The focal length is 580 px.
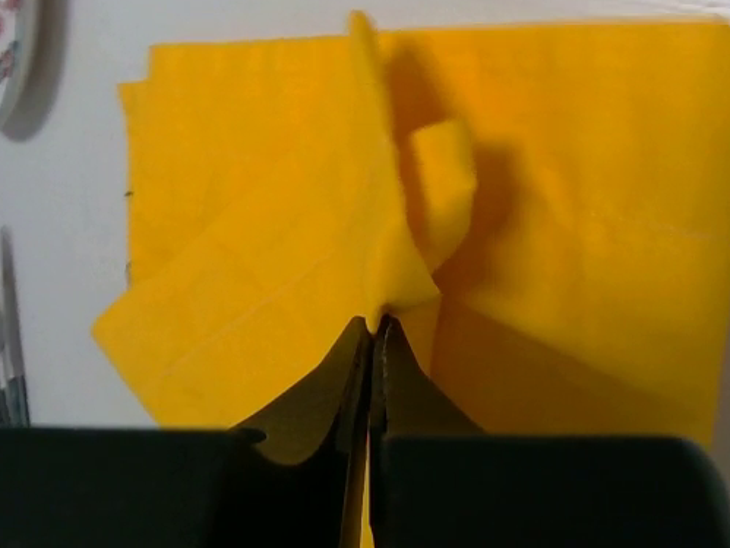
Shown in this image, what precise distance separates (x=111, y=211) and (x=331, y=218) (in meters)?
0.185

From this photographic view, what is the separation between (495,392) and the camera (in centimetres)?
15.5

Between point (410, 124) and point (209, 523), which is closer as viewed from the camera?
point (209, 523)

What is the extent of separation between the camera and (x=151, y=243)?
28.4 cm

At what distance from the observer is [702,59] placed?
11.7 cm

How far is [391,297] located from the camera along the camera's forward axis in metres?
0.142

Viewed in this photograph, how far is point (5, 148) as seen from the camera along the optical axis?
42.6 cm

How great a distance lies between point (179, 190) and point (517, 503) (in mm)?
255

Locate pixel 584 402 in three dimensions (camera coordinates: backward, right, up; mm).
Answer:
(-140, 55, -32)

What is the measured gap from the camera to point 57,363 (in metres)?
0.404

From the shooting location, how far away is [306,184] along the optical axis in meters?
0.199

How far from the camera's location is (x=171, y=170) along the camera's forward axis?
26.6 centimetres

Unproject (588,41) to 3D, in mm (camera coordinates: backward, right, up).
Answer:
(-133, 54, 56)

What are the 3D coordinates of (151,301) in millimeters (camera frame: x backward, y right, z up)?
(-256, -93, -12)

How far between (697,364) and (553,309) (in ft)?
0.114

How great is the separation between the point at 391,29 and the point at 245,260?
99mm

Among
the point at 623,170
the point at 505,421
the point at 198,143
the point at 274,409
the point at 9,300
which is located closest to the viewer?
the point at 274,409

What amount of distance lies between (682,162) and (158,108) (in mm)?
227

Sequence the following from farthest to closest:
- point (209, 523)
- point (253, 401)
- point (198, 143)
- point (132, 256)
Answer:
1. point (132, 256)
2. point (198, 143)
3. point (253, 401)
4. point (209, 523)

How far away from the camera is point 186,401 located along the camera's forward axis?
243 mm

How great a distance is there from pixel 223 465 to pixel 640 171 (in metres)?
0.124

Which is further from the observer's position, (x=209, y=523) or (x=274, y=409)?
(x=274, y=409)

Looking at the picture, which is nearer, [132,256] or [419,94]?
[419,94]
